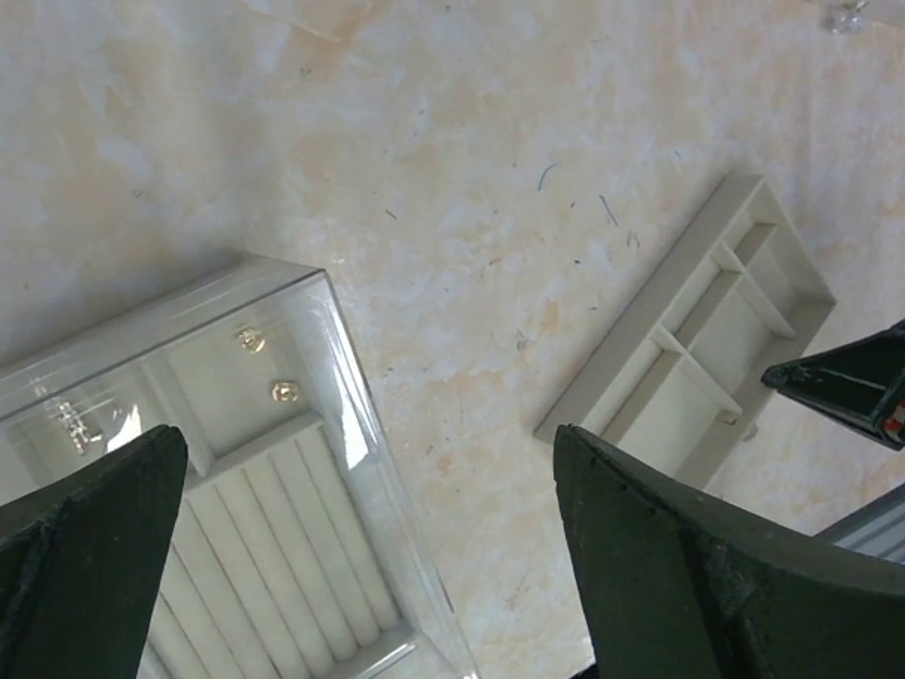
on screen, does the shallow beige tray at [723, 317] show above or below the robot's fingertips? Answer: In the image, the shallow beige tray at [723, 317] is above the robot's fingertips.
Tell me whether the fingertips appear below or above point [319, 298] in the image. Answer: In the image, the fingertips are below point [319, 298].
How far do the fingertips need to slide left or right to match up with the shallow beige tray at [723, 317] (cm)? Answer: Probably 25.7 cm right.
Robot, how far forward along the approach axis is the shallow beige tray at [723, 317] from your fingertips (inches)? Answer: 9.5 in.
